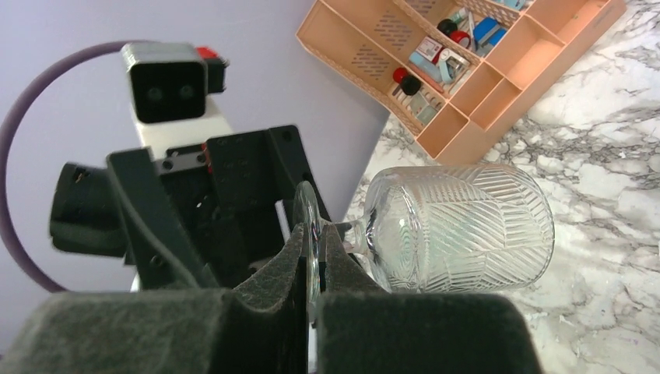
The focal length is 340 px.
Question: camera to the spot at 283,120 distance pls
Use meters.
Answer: Estimated at 0.711 m.

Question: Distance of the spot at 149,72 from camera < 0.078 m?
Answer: nope

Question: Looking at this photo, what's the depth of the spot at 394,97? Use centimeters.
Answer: The spot at 394,97 sits about 75.3 cm away.

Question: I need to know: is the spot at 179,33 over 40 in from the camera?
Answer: nope

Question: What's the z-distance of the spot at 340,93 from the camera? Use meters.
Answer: 0.763 m or so.

